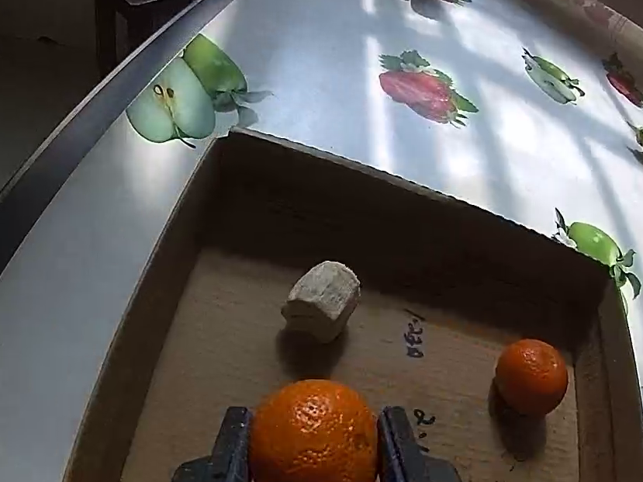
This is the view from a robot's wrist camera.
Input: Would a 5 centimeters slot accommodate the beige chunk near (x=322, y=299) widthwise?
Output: yes
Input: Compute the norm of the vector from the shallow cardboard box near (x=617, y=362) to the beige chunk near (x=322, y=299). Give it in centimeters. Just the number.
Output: 14.6
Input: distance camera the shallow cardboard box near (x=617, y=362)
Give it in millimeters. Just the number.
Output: 192
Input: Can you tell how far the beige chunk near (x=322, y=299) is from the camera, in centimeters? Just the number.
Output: 17.1
